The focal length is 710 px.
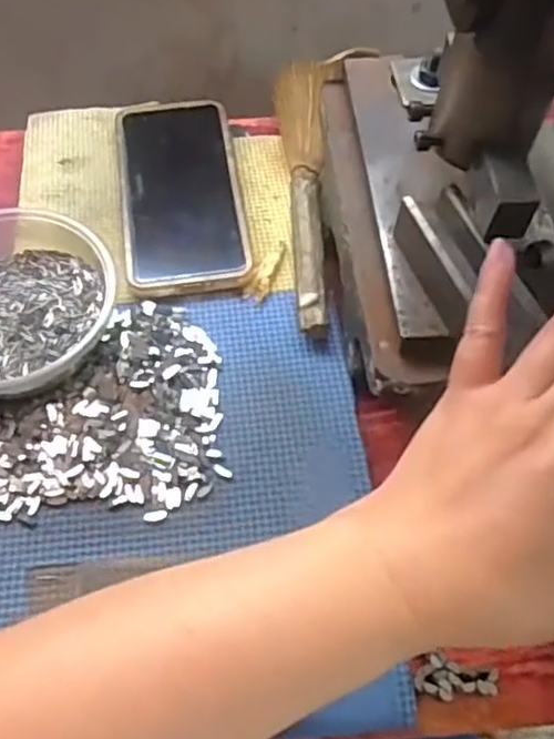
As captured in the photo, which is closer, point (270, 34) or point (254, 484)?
point (254, 484)

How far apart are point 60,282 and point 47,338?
0.128 ft

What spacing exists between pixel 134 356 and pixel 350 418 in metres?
0.123

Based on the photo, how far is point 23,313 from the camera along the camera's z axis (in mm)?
386

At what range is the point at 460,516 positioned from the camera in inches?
9.97

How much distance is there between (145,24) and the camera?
0.633 metres

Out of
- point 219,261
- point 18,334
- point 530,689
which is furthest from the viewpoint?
point 219,261

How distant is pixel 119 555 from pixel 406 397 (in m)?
0.159

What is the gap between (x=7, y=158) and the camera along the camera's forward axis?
48.9 centimetres

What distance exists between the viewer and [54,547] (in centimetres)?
35.5

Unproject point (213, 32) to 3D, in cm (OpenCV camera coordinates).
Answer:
(-5.8, -30.6, 62.5)

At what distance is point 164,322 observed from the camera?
0.411m

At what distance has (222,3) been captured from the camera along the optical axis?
0.596 metres

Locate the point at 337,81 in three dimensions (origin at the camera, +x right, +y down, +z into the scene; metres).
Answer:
(0.037, -0.175, 0.424)

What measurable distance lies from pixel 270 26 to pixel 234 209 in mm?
258

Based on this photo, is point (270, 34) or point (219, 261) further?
point (270, 34)

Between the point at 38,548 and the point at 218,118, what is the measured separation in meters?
0.304

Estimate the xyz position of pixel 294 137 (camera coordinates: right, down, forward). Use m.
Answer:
(0.012, -0.160, 0.481)

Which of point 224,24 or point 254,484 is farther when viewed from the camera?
point 224,24

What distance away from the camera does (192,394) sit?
389 millimetres

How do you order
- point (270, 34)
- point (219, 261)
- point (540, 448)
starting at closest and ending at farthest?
point (540, 448)
point (219, 261)
point (270, 34)

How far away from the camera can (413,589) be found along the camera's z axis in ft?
0.817

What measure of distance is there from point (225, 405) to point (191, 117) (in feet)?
0.721
